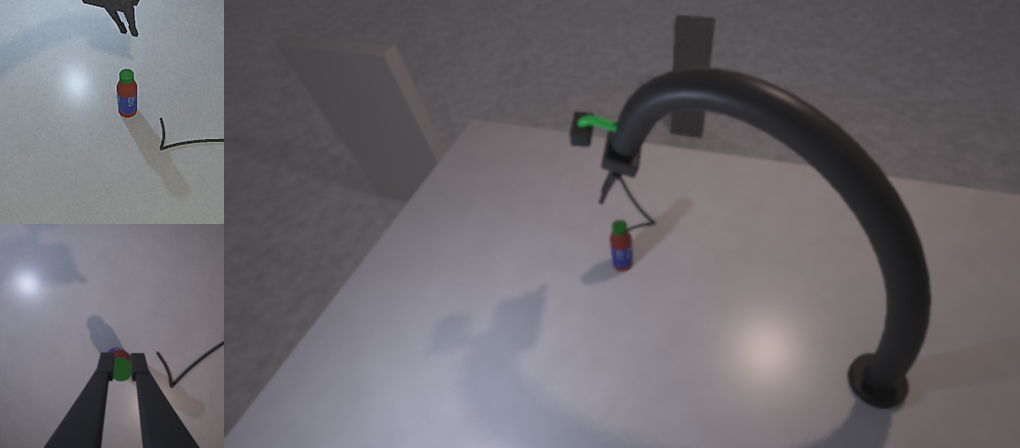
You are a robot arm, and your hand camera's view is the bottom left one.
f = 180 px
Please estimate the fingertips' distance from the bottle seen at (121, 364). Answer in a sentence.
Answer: The straight-line distance between the gripper tips and the bottle seen at (121, 364) is 3.4 in.
